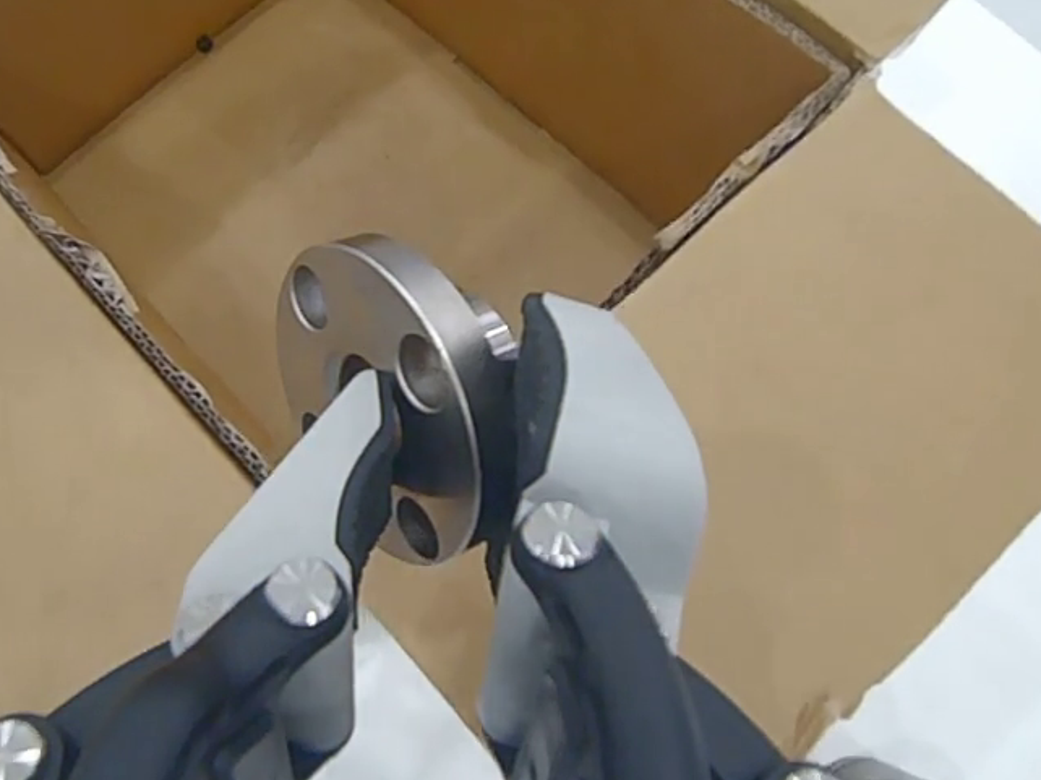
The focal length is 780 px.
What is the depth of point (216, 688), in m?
0.078
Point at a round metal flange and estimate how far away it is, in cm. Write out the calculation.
Location: (368, 300)
Edges: (317, 246), (491, 505)
Apparent size = √((491 - 317)² + (505 - 246)²) = 312 px
Actual size ≈ 5.5 cm
Distance from the camera = focal length · actual size / apparent size = 780 · 5.5 / 312 = 13.8 cm
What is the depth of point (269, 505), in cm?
10.3
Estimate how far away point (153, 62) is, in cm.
43.3
